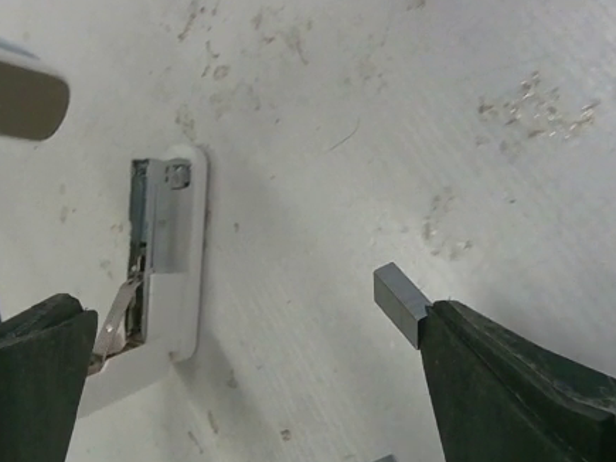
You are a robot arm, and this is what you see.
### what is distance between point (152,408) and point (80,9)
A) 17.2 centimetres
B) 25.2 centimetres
B

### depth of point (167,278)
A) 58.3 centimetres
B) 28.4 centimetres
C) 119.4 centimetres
B

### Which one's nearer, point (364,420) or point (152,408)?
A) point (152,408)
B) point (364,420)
B

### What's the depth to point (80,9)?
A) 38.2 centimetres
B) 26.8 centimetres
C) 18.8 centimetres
A

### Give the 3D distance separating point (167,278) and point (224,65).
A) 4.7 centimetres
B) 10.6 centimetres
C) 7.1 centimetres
B

